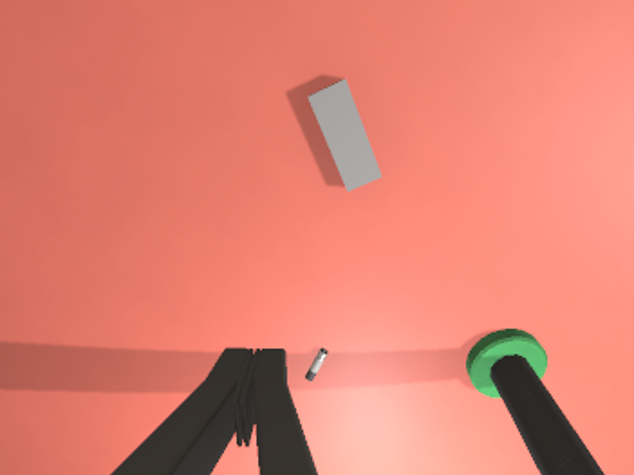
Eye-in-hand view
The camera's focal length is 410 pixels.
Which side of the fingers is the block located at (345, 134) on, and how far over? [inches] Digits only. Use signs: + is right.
+1.4
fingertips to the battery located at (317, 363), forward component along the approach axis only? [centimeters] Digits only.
27.7
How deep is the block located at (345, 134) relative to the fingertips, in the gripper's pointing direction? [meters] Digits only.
0.262
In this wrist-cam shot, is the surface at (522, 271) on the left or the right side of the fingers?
right
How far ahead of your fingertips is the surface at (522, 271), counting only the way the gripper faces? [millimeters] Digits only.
288
